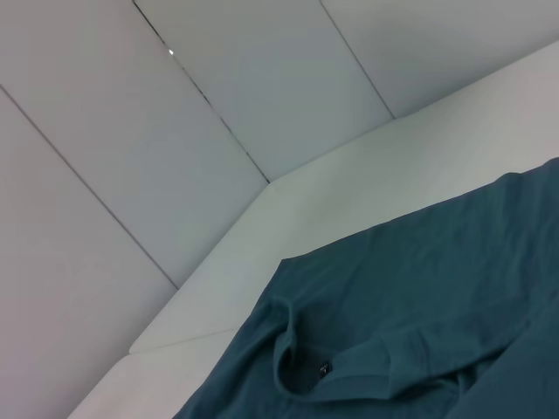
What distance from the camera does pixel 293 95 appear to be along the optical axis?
3.904 feet

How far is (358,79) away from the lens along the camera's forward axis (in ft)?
3.624

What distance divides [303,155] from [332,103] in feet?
0.550

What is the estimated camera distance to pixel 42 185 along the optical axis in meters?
0.985

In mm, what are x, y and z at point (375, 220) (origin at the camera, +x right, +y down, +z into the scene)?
(128, 12, 746)

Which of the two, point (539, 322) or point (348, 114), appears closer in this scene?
point (539, 322)

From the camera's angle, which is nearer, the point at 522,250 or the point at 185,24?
the point at 522,250

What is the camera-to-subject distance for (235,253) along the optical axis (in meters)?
1.054

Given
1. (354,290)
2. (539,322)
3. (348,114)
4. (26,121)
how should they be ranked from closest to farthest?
(539,322) < (354,290) < (26,121) < (348,114)

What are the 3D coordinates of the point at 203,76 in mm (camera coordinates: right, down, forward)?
(-190, -321, 1259)

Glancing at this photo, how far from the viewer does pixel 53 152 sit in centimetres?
101.0

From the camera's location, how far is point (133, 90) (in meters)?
1.152

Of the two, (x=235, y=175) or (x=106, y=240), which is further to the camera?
(x=235, y=175)

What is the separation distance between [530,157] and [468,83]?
0.437 metres

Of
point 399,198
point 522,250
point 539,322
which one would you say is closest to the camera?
point 539,322

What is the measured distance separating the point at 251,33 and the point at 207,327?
0.651 metres

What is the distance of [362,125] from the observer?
1.166m

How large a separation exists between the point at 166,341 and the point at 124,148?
17.23 inches

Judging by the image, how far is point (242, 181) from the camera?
4.316ft

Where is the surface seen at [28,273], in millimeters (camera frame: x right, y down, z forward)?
(-450, 109, 940)

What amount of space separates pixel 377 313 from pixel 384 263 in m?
0.092

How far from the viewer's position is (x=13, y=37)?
995mm

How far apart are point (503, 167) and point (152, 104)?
2.611 ft
